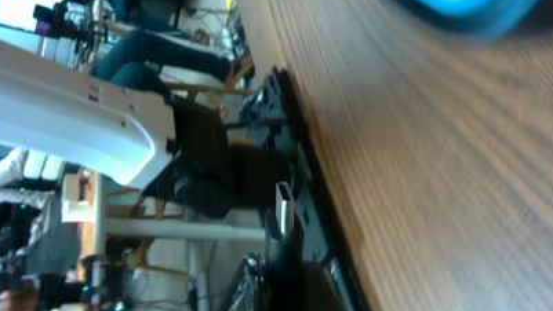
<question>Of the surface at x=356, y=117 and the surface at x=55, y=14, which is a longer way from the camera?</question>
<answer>surface at x=55, y=14</answer>
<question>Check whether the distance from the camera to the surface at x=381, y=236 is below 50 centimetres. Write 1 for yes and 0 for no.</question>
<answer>1</answer>
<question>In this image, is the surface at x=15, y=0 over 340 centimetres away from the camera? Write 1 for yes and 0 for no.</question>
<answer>0</answer>
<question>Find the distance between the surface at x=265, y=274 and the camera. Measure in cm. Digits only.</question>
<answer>8.6</answer>
